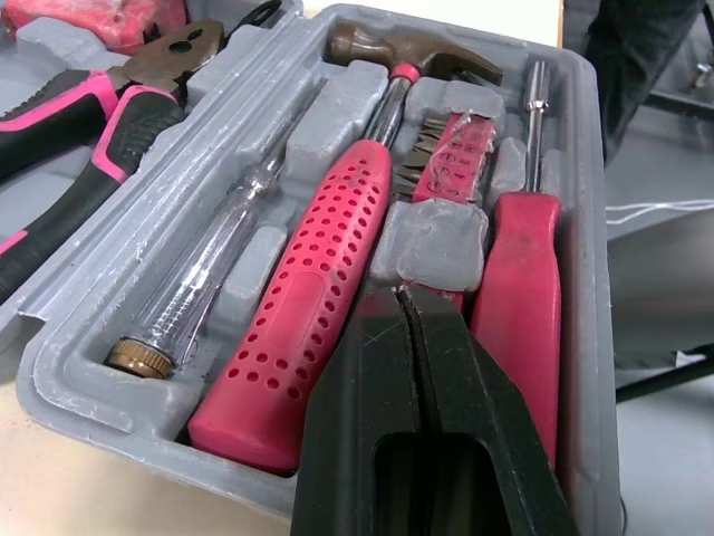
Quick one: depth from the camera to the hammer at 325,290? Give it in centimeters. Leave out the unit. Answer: 10.0
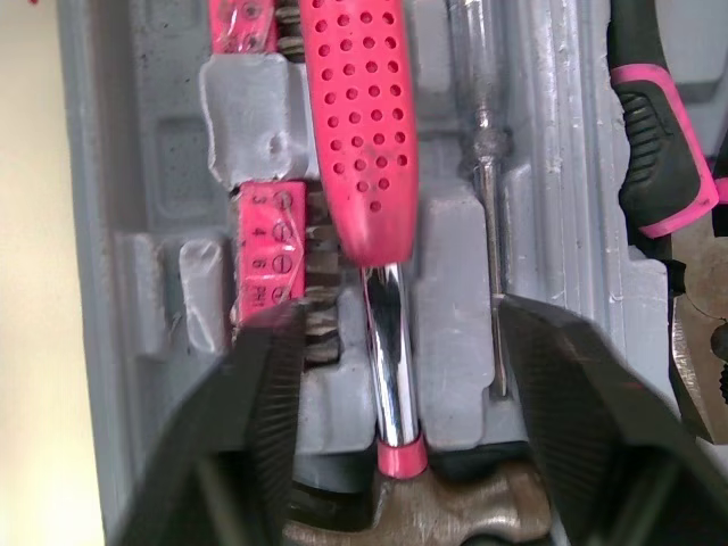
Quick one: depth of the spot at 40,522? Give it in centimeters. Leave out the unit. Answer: 12.6
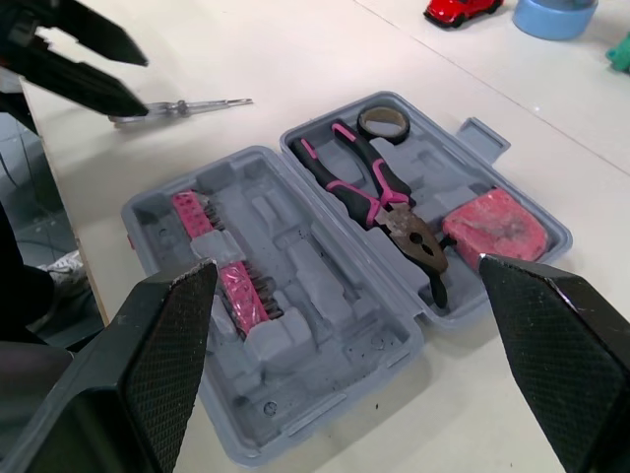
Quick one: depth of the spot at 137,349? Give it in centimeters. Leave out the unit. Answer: 6.1
